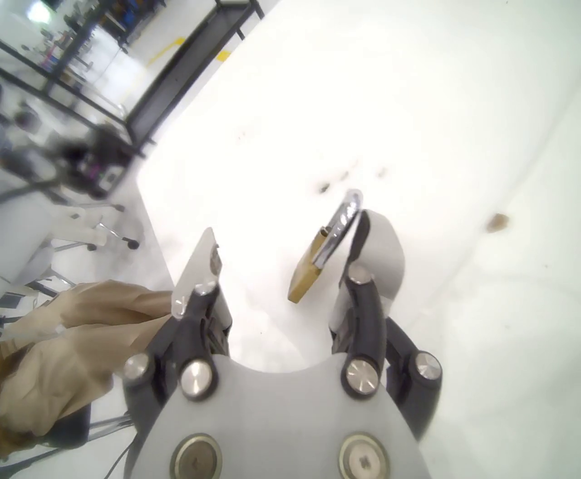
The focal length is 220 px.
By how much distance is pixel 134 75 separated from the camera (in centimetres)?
251.2

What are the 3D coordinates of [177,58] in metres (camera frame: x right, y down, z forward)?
(-0.560, -0.895, 1.075)

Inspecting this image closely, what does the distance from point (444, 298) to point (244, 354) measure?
157mm

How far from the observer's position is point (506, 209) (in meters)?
0.125

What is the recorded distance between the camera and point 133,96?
2.321 m

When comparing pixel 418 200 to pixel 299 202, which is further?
pixel 299 202

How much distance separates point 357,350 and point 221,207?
22.0 centimetres

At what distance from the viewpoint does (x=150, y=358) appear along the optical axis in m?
0.064

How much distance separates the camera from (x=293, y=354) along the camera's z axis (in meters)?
0.163

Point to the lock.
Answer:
[311, 267]

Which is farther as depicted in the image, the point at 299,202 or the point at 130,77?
the point at 130,77

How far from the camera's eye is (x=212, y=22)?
0.984m

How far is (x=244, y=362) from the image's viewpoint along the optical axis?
0.596 ft

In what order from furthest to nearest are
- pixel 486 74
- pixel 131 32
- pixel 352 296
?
pixel 131 32
pixel 486 74
pixel 352 296

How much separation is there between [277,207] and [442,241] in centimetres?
13.6

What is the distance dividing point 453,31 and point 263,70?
0.718ft

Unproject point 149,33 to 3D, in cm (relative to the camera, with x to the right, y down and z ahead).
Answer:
(-189.8, -276.5, 281.8)

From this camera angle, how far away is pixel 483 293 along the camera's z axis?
0.121m
